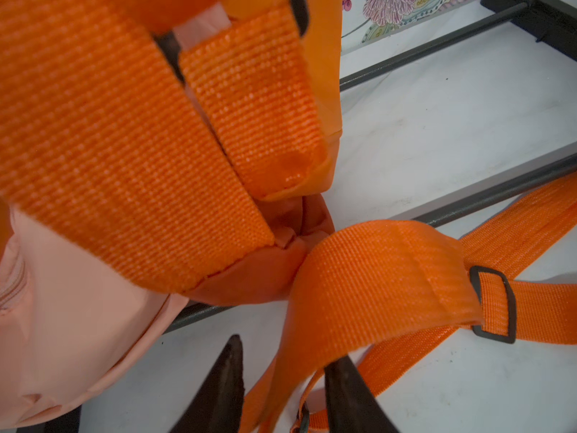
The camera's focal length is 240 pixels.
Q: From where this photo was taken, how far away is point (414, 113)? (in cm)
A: Roughly 26.5 cm.
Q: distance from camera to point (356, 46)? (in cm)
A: That's 36.8 cm.
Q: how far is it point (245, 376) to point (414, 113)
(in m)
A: ~0.288 m
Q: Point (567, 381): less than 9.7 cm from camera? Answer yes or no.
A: no
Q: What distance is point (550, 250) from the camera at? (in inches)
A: About 7.3 in.
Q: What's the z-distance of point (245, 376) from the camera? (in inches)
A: About 7.3 in.
